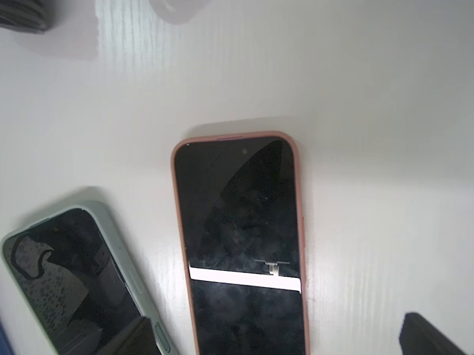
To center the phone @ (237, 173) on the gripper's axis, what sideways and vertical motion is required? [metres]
left: 0.02 metres / up: 0.02 metres

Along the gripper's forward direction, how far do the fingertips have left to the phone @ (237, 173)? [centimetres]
8 centimetres

